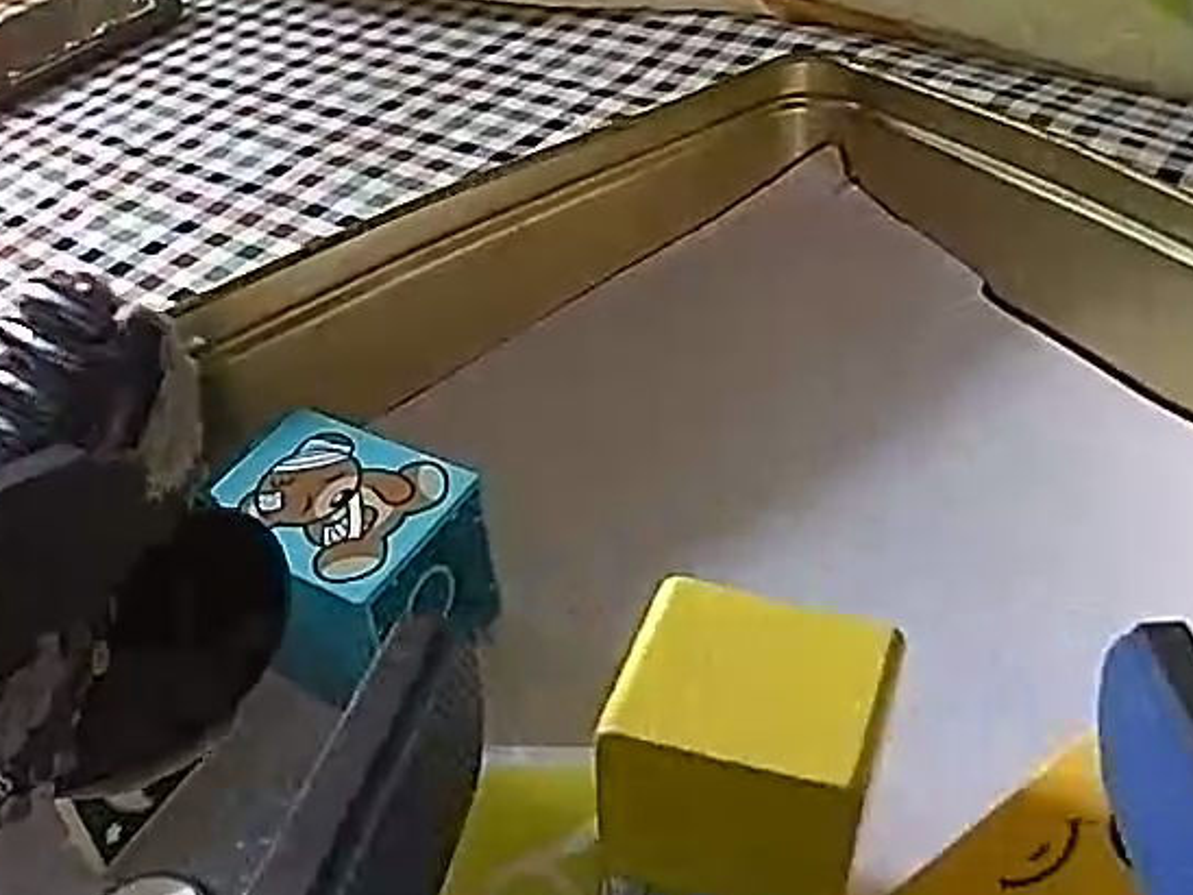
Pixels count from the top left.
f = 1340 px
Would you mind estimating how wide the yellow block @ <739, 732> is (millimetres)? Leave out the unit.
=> 29
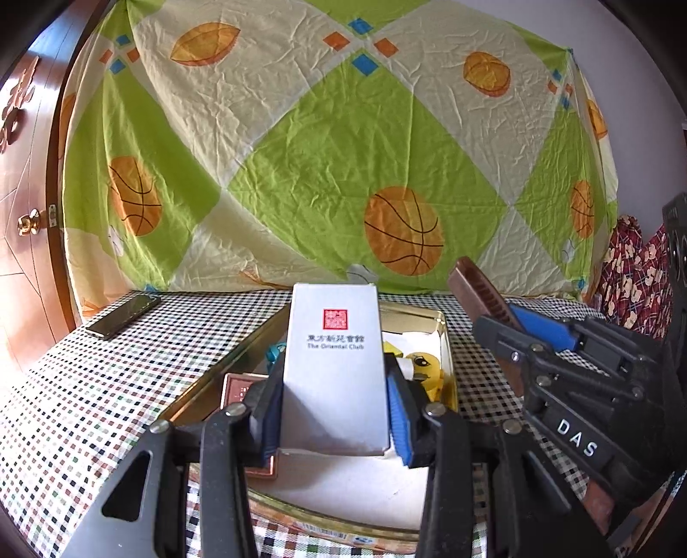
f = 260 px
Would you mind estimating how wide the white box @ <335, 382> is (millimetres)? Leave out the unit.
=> 39
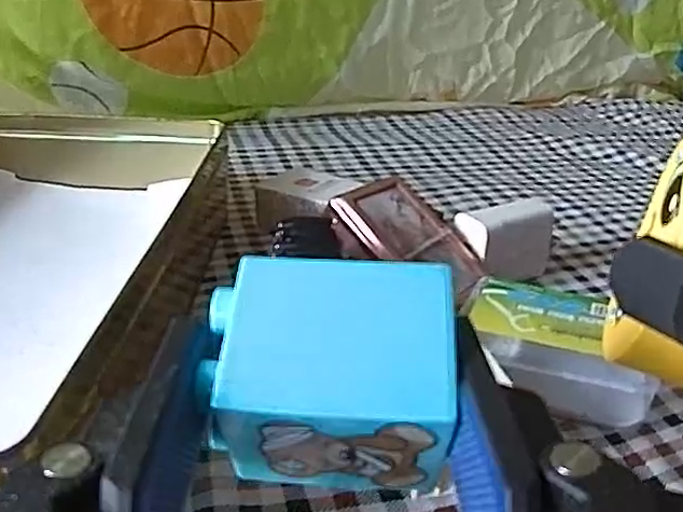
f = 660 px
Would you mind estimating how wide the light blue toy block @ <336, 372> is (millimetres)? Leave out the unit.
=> 38
